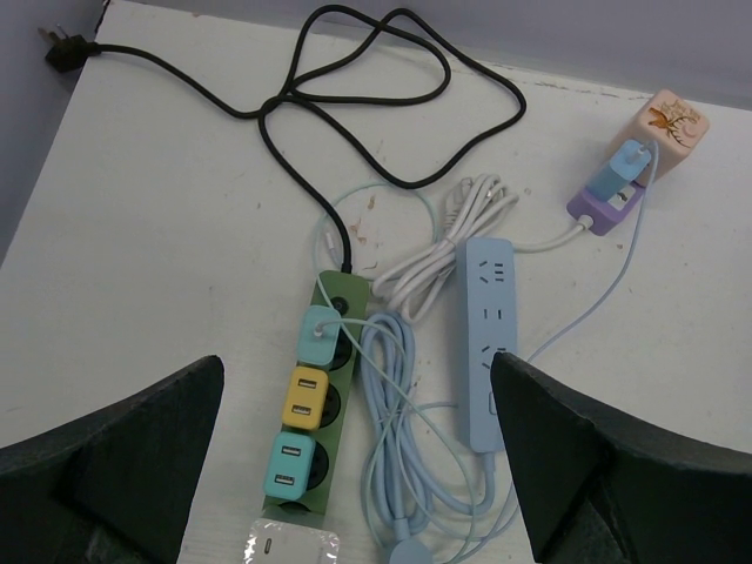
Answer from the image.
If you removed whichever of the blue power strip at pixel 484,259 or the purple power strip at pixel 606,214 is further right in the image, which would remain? the blue power strip
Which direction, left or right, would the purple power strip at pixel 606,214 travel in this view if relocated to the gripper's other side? left
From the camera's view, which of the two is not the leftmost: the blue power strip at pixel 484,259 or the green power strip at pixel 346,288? the blue power strip
